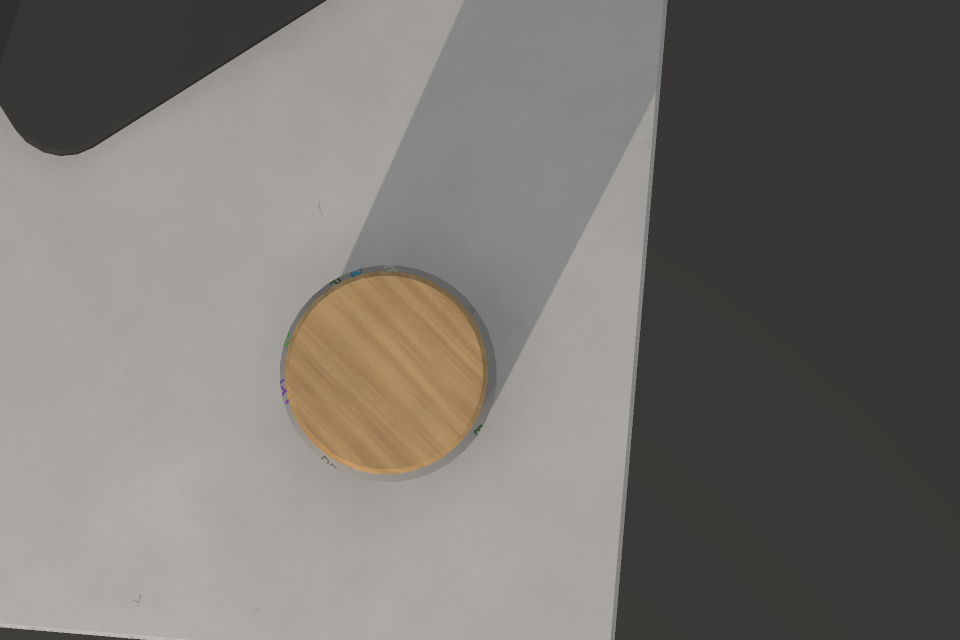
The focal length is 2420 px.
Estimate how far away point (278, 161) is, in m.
1.13
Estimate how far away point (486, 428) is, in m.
1.12
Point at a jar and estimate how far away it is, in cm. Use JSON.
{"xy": [388, 373], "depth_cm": 96.9}
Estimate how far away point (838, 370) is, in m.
1.82
